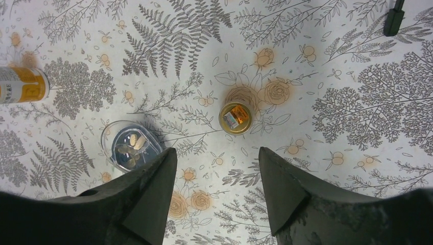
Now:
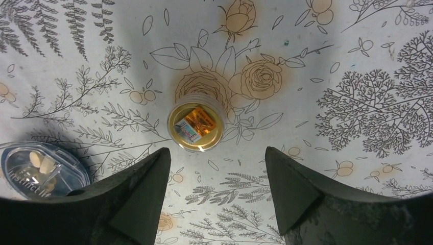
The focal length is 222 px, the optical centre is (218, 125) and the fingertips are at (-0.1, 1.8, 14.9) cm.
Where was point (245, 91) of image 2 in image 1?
[267, 99]
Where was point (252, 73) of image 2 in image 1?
[271, 88]
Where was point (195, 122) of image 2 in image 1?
[236, 114]
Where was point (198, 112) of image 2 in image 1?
[238, 107]
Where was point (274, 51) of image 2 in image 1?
[284, 75]
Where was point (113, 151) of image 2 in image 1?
[180, 138]
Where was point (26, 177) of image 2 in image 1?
[123, 152]
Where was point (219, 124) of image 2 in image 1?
[250, 118]
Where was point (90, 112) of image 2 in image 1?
[173, 110]
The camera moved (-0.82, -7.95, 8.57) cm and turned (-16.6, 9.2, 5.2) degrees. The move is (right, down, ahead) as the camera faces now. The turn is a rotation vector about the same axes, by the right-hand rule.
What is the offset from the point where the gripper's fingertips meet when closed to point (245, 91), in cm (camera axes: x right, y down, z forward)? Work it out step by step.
In image 1: (267, 99)
Lens distortion: small
Without the rotation = (267, 99) rotated by (16.6, -9.2, -5.2) degrees = (227, 28)
Parallax in y = 28 − 91 = -63 px
Pixels from centre = 28 − 125 = -97 px
Depth = (focal length × move down − pixels from centre × move ahead) / parallax = (222 × (-7.95) − (-97) × 8.57) / (-63) = (-1764.9 − (-831.29)) / (-63) = -933.61 / (-63) = 14.8 cm
Right of the camera = (x − centre x) × depth / focal length = (245 − 218) × 14.8 / 222 = 1.8 cm
Down from the camera = (y − centre y) × depth / focal length = (91 − 125) × 14.8 / 222 = -2.3 cm
Offset = (right, down, depth) − fingertips = (1.8, -2.3, 14.8) − (-0.1, 1.8, 14.9) = (1.9, -4.1, -0.1) cm
Between the fingers? no
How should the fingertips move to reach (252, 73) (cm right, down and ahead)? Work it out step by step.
In image 1: (271, 88)
Lens distortion: small
Without the rotation = (271, 88) rotated by (16.6, -9.2, -5.2) degrees = (231, 15)
Parallax in y = 15 − 73 = -58 px
Pixels from centre = 15 − 125 = -110 px
Depth = (focal length × move down − pixels from centre × move ahead) / parallax = (222 × (-7.95) − (-110) × 8.57) / (-58) = (-1764.9 − (-942.7)) / (-58) = -822.2 / (-58) = 14.2 cm
Right of the camera = (x − centre x) × depth / focal length = (252 − 218) × 14.2 / 222 = 2.2 cm
Down from the camera = (y − centre y) × depth / focal length = (73 − 125) × 14.2 / 222 = -3.3 cm
Offset = (right, down, depth) − fingertips = (2.2, -3.3, 14.2) − (-0.1, 1.8, 14.9) = (2.3, -5.1, -0.7) cm
Between the fingers? no
